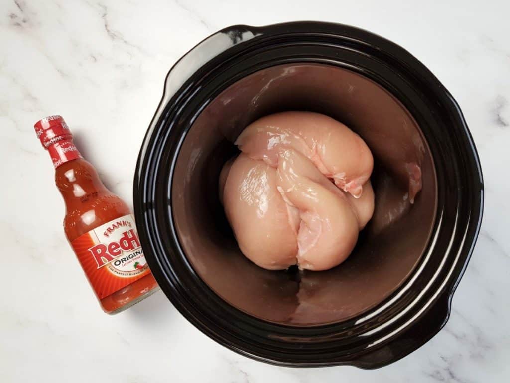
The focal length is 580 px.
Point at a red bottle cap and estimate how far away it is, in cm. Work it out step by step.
Pixel: (52, 130)
Opposite edges: (35, 131), (68, 128)
Size in pixels = √((68 - 35)² + (131 - 128)²) = 33 px
Actual size ≈ 2.6 cm
Depth = focal length × actual size / size in pixels = 580 × 2.6 / 33 = 45.7 cm
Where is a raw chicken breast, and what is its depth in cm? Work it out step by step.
Pixel: (313, 145)
Opposite edges: (247, 126), (373, 165)
Size in pixels = √((373 - 247)² + (165 - 126)²) = 132 px
Actual size ≈ 9.5 cm
Depth = focal length × actual size / size in pixels = 580 × 9.5 / 132 = 41.7 cm
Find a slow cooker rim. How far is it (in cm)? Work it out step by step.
Pixel: (142, 188)
Opposite edges: (157, 275), (422, 66)
Size in pixels = √((422 - 157)² + (275 - 66)²) = 337 px
Actual size ≈ 21.4 cm
Depth = focal length × actual size / size in pixels = 580 × 21.4 / 337 = 36.8 cm
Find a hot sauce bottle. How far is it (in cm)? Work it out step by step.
Pixel: (97, 224)
Opposite edges: (48, 117), (133, 303)
Size in pixels = √((133 - 48)² + (303 - 117)²) = 205 px
Actual size ≈ 15.9 cm
Depth = focal length × actual size / size in pixels = 580 × 15.9 / 205 = 45.0 cm
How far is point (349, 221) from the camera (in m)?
0.412
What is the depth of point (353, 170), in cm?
41.2
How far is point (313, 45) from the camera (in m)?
0.362
